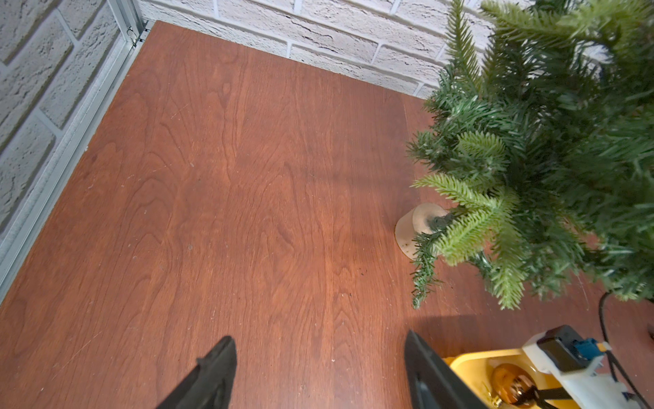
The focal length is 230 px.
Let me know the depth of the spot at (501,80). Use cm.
around 21.4 centimetres
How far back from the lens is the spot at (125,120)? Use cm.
around 33.2 centimetres
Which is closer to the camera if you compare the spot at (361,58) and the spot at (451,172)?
the spot at (451,172)
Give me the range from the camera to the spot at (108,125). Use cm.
around 32.4 centimetres
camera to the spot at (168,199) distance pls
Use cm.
around 30.5 centimetres
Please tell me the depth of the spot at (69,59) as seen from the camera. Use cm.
around 33.6 centimetres
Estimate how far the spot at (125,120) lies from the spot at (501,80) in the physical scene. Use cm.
around 46.8 centimetres
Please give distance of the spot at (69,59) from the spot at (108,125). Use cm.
around 11.8 centimetres
